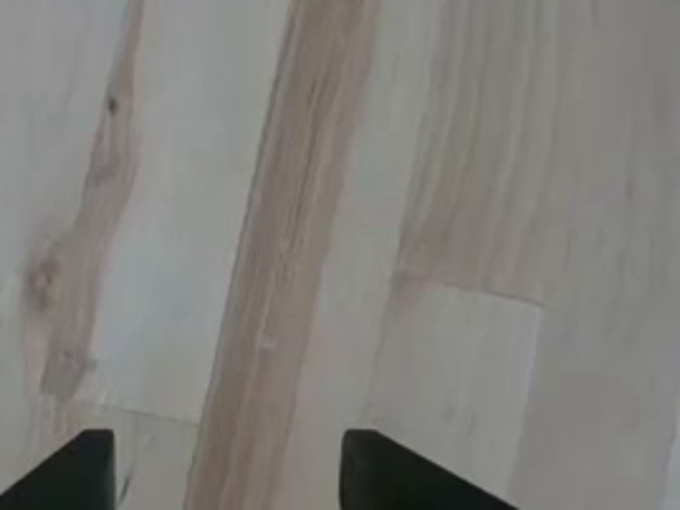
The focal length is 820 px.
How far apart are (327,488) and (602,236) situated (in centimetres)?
11.4

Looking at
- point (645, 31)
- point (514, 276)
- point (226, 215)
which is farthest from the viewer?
point (645, 31)

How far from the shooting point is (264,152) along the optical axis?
0.805 feet

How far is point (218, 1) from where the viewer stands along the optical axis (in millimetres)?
248

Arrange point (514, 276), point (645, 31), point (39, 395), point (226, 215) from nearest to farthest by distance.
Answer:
point (39, 395) < point (226, 215) < point (514, 276) < point (645, 31)

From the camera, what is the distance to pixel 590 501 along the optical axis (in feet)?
0.843

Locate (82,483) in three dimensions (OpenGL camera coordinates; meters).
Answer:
(-0.027, -0.024, -0.082)

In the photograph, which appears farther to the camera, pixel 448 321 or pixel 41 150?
pixel 448 321

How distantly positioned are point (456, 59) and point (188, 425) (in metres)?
0.136

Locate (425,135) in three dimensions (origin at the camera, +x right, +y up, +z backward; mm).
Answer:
(24, 35, -260)

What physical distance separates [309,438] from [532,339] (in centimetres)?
7.3

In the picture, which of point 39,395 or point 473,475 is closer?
point 39,395

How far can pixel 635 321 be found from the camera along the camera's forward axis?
0.883ft

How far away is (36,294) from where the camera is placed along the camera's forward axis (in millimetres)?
221

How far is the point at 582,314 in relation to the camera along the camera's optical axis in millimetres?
265

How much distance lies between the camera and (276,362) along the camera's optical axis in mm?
237

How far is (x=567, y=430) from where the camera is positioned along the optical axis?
258 millimetres

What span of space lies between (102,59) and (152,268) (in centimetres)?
6.3

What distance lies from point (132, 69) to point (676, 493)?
0.205 meters

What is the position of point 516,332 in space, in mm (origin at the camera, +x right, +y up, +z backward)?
(51, -23, -258)

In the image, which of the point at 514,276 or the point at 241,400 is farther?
the point at 514,276

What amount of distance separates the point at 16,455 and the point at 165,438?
4.2 centimetres

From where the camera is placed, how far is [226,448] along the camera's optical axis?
229 mm
